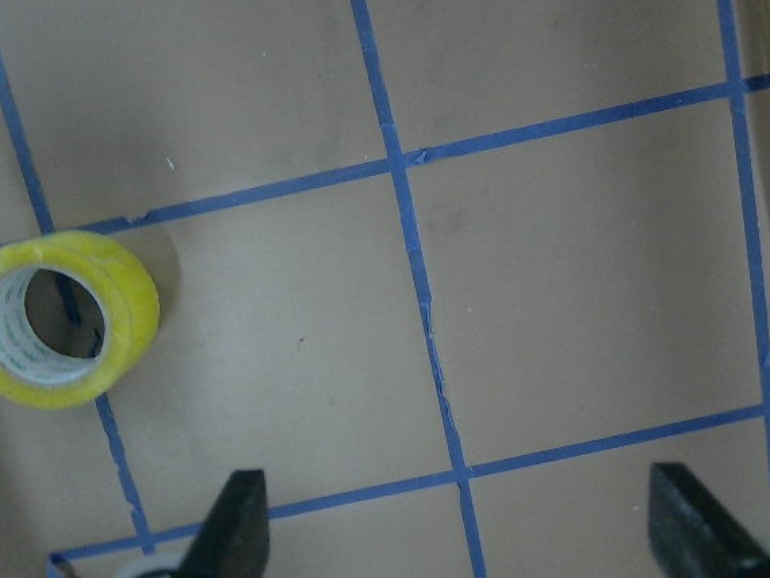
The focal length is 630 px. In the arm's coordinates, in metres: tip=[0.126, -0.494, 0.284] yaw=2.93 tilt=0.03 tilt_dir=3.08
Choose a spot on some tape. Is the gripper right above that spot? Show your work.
Tape: pixel (12, 360)
Going straight down, the gripper lands at: (416, 296)
Offset right in the picture ≈ -0.267 m
Offset up in the picture ≈ -0.030 m
Picture right, in the arm's axes = (cos(yaw), sin(yaw)) = (cos(2.93), sin(2.93)) = (-0.978, 0.210)
Picture up, in the arm's axes = (-sin(yaw), cos(yaw)) = (-0.210, -0.978)
Move = offset right × picture right + offset up × picture up = -0.267 × (-0.978, 0.210) + (-0.030) × (-0.210, -0.978) = (0.267, -0.027) m
New position = tip + move = (0.126, -0.494) + (0.267, -0.027) = (0.393, -0.521) m
Length of the move = √(0.267² + (-0.027)²) = 0.268 m
Lined up (within 0.02 m)? 0.268 ≥ 0.02, so no
